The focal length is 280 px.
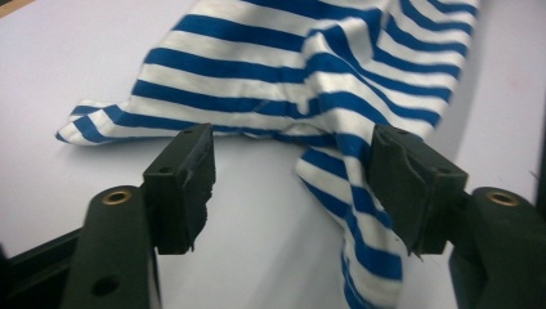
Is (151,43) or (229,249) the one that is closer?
(229,249)

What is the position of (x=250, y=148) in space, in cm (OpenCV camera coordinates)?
(-1.4, -0.4, 17.5)

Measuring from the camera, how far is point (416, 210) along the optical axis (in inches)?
3.09

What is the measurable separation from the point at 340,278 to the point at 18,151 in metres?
0.22

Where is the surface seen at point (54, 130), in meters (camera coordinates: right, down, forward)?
(-0.157, -0.017, 0.200)

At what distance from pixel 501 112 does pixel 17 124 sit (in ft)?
1.11

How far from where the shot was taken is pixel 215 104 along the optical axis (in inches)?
6.69

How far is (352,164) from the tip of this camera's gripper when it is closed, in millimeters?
23

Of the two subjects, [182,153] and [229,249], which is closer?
[182,153]

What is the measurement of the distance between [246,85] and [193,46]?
0.04 m

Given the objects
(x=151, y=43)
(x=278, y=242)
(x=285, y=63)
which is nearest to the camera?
(x=278, y=242)

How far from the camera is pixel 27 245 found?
5.89 inches

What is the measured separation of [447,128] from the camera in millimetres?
172

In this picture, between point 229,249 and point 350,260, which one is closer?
point 350,260

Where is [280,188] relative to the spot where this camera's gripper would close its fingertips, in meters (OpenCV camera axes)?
(-0.006, 0.017, 0.045)

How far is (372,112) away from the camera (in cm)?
13.8

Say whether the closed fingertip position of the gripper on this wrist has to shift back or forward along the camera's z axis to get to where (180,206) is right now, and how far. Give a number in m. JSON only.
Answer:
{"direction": "back", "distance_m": 0.035}

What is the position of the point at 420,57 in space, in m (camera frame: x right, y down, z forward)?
(0.102, -0.067, 0.191)

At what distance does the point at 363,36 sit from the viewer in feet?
0.57

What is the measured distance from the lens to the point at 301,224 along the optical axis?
0.14 m

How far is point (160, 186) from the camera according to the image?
2.95 inches

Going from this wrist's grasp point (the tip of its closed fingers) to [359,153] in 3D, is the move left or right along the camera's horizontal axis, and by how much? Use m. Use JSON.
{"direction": "right", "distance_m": 0.026}

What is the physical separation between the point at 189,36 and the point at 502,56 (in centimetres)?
22.6

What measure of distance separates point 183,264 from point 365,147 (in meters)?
0.10

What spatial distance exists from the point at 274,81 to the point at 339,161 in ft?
0.21

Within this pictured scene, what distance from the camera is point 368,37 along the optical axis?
17.8 centimetres

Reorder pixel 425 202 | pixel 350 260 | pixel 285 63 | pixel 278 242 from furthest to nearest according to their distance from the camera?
pixel 285 63 > pixel 278 242 > pixel 350 260 > pixel 425 202
